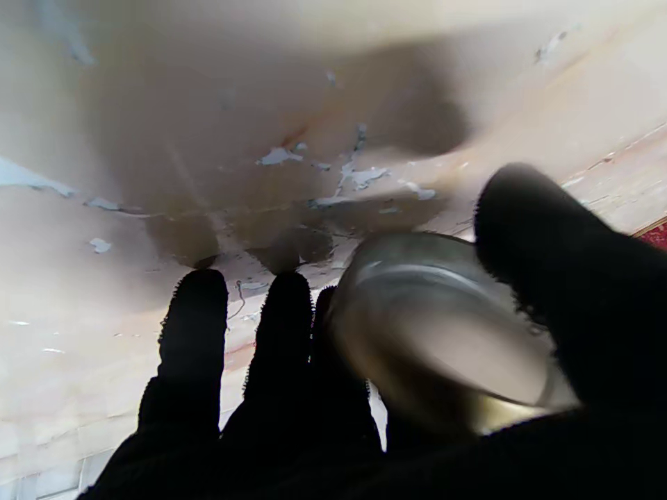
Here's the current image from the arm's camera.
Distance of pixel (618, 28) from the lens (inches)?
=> That's 3.8 in.
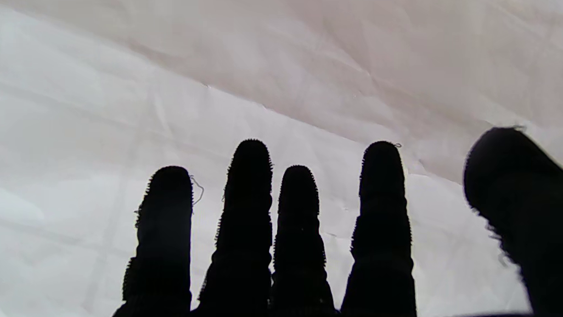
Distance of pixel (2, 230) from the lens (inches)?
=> That's 9.1 in.
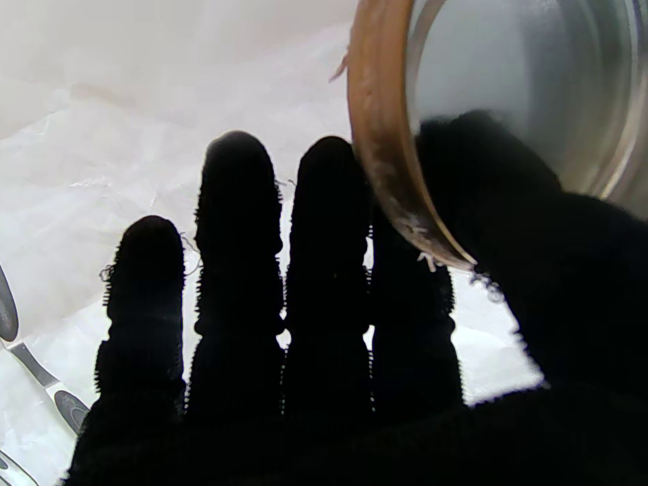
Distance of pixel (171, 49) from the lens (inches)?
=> That's 8.2 in.
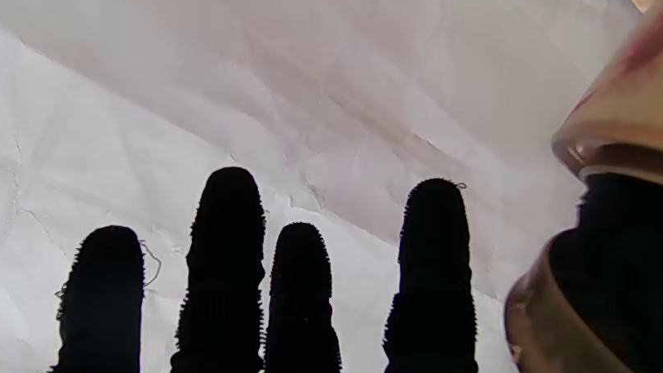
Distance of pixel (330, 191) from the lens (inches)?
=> That's 11.7 in.
